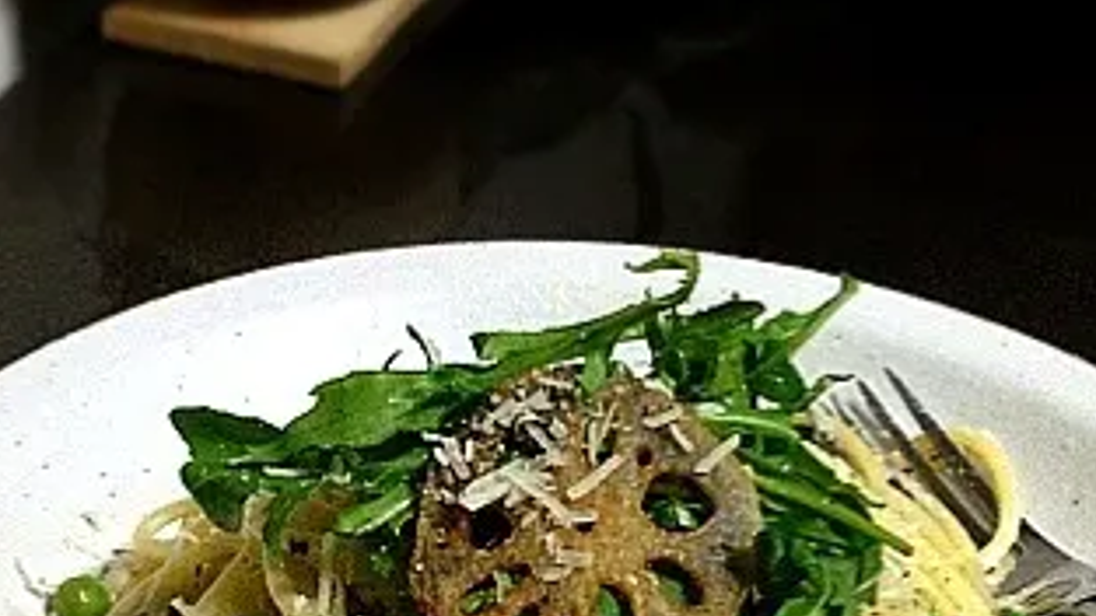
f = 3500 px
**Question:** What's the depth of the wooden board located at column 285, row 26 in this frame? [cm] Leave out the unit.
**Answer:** 86.9

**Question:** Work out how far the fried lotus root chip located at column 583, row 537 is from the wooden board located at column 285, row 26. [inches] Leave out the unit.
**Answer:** 14.9

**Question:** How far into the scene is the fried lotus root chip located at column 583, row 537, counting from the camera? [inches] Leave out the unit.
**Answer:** 20.5

